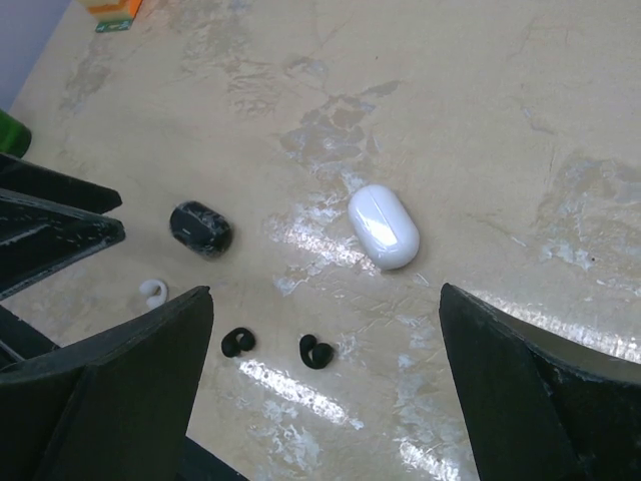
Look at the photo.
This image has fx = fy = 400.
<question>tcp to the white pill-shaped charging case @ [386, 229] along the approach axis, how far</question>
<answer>10 centimetres</answer>
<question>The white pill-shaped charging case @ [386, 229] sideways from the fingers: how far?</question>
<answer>right 4 centimetres</answer>
